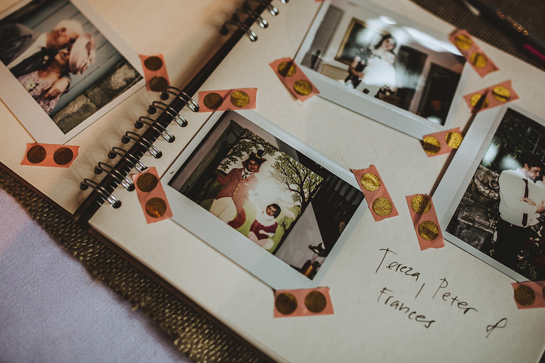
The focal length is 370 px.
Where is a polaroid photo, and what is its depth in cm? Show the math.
Pixel: (263, 199)
Opposite edges: (184, 150), (342, 246)
Size in pixels = sqrt((342 - 184)^2 + (246 - 150)^2) = 185 px
True size: about 10.3 cm
Depth = focal length * true size / size in pixels = 370 * 10.3 / 185 = 20.6 cm
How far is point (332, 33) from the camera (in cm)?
24.0
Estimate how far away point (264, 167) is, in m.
0.209
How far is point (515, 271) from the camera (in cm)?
21.0
